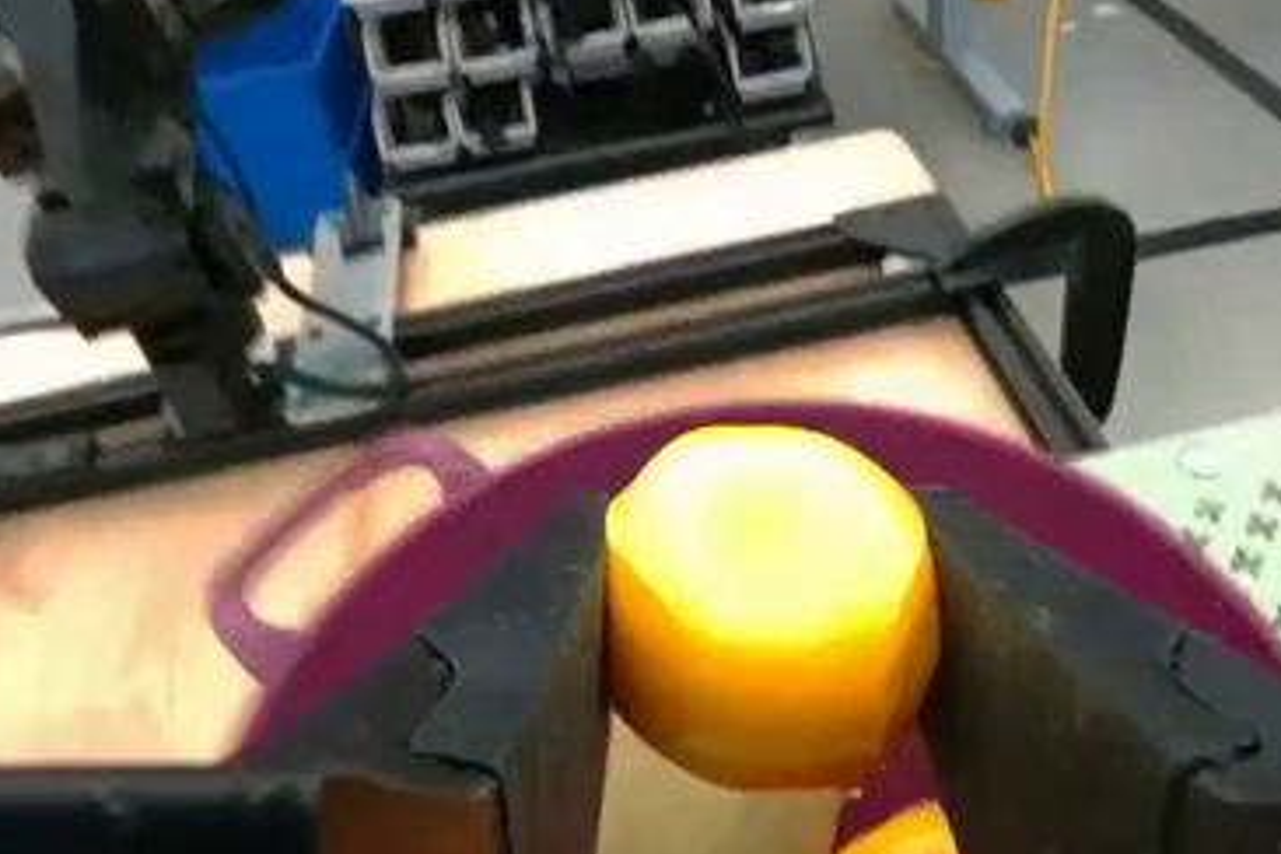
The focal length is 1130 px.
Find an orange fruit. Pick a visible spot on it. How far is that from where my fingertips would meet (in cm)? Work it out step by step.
Where the fingertips would meet: pixel (748, 528), depth ≈ 10.9 cm
Orange fruit: pixel (768, 530), depth ≈ 9.1 cm
Ahead = object depth - fingertip depth = 9.1 - 10.9 = -1.8 cm
Right of the fingertips ≈ 0.0 cm
Down from the fingertips ≈ -0.3 cm
Distance = √(ahead² + right² + down²) = √((-1.8)² + 0.0² + (-0.3)²) = 1.8 cm
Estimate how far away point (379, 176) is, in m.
2.293
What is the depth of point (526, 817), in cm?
6.4
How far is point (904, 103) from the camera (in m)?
2.424
